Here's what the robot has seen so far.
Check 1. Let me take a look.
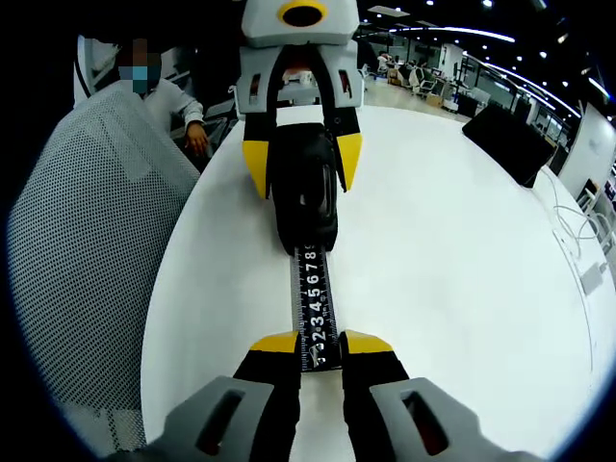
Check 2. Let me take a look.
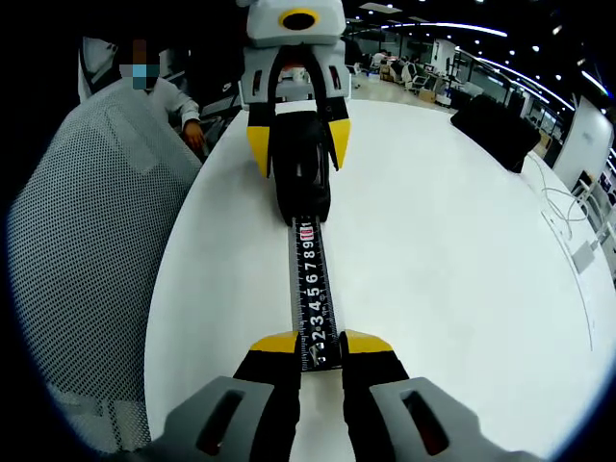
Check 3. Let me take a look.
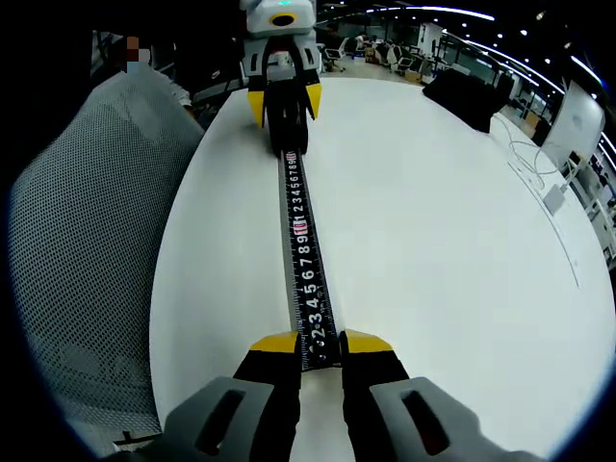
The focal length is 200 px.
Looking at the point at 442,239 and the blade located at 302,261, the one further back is the point at 442,239.
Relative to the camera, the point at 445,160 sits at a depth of 24.1 cm.
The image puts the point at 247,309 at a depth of 13.9 cm.
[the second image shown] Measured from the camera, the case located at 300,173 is 14.8 cm away.
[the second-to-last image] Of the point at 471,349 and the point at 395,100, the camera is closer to the point at 471,349.
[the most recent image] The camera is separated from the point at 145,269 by 16.1 cm.
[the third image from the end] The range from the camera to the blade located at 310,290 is 13.3 cm.
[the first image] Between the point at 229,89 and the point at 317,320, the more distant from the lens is the point at 229,89.
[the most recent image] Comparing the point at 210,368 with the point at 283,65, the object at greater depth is the point at 283,65.
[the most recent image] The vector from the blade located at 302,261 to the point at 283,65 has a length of 123.3 cm.
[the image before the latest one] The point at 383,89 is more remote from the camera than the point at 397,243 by 322.9 cm.
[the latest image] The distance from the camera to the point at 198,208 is 19.3 cm.
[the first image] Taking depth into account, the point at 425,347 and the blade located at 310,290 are 9.4 cm apart.
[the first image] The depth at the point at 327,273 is 13.9 cm.
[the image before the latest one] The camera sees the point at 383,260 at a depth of 16.1 cm.
